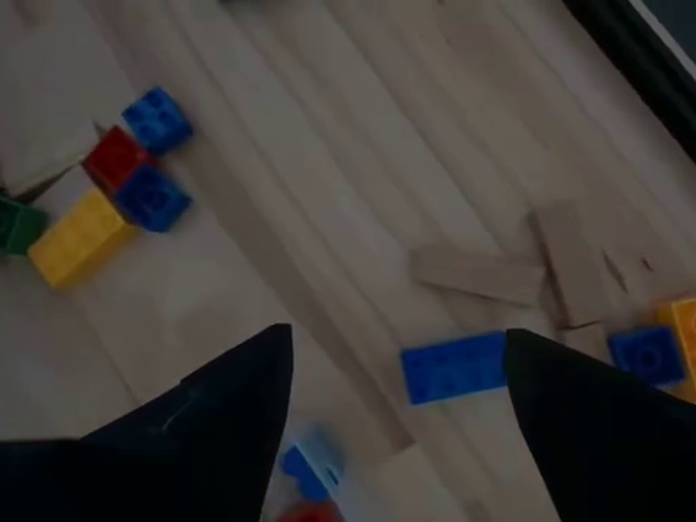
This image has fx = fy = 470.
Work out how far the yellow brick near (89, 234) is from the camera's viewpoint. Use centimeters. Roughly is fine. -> about 30 centimeters
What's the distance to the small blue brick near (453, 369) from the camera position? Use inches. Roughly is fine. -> about 11 inches
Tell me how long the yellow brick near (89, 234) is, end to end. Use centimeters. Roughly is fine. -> about 6 centimeters
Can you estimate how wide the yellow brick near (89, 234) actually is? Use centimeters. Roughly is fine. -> about 4 centimeters
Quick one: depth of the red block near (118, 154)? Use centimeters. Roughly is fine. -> about 31 centimeters
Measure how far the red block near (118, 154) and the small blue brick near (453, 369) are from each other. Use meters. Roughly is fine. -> about 0.25 meters
